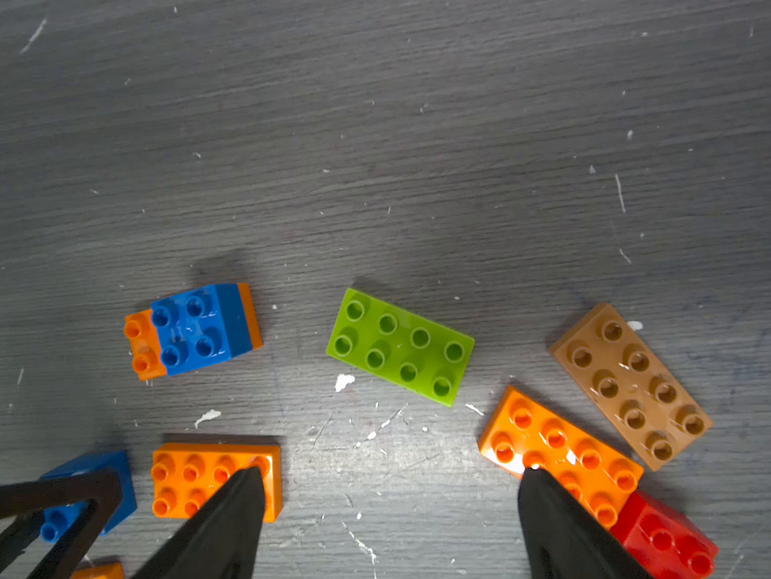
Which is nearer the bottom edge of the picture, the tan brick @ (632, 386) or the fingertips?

The fingertips.

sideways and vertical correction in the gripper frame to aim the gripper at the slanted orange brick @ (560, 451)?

Right by 2.7 inches; down by 1.7 inches.

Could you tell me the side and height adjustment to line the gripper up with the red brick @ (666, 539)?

Right by 4.1 inches; down by 2.3 inches.

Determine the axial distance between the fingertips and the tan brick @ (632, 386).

Approx. 2.1 inches.

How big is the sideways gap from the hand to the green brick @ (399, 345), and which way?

Left by 0.1 inches.

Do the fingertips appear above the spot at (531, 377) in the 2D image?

No.

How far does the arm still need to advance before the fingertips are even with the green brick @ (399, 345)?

Approx. 2.7 inches.

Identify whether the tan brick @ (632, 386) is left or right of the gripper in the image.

Right.

